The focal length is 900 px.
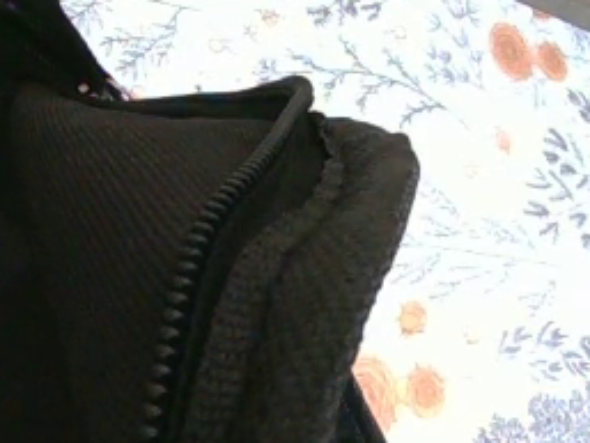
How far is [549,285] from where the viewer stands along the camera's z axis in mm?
565

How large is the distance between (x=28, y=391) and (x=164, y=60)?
21.2cm

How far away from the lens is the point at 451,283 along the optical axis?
51.0cm

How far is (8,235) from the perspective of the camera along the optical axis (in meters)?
0.277

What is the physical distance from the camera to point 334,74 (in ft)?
1.638

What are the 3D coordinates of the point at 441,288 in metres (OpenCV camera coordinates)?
(0.078, 0.037, 0.505)

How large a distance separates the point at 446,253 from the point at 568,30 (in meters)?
0.224

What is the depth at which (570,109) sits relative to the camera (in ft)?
2.071

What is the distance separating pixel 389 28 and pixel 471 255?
0.138 metres

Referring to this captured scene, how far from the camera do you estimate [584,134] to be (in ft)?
2.074

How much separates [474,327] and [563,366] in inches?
2.98

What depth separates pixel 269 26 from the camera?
0.479 meters

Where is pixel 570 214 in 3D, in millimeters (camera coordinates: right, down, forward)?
(169, -2, 598)

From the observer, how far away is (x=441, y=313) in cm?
49.9

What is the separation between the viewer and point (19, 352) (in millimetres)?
264

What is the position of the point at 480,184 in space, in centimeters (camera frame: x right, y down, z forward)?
(10.6, -2.0, 55.1)
